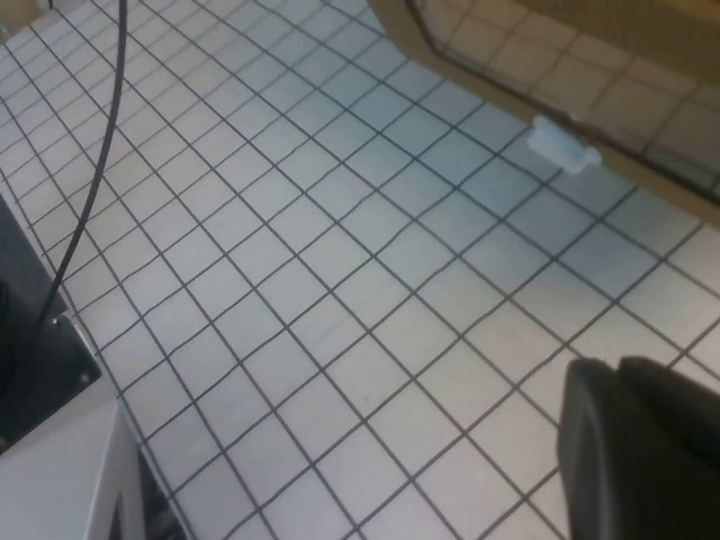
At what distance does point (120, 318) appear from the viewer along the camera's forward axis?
52.5 cm

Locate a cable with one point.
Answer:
(100, 169)

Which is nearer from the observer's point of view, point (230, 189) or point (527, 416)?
point (527, 416)

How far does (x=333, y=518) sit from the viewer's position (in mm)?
384

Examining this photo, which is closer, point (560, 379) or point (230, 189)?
point (560, 379)

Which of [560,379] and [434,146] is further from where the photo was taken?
[434,146]

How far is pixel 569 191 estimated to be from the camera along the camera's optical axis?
0.470 m

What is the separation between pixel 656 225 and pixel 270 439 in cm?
27.8

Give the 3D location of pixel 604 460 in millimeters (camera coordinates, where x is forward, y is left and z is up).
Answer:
(85, -32, -23)

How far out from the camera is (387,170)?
53.8cm

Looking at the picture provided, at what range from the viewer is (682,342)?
385mm

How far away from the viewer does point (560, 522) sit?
348mm

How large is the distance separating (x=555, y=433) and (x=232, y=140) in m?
0.385

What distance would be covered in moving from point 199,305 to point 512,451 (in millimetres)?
254

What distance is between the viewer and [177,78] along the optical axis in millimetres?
700

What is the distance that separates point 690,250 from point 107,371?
1.317 ft

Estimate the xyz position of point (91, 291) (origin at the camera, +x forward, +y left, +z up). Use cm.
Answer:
(55.2, 20.9, -1.2)

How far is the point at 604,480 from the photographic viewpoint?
8.1 centimetres
